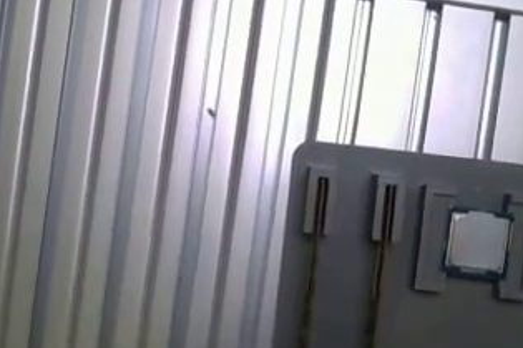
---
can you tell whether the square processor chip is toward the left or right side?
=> right
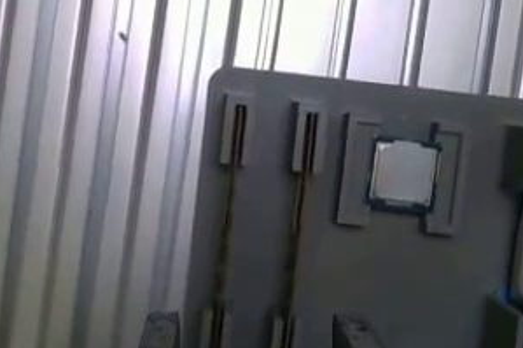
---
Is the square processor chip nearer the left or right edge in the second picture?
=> right
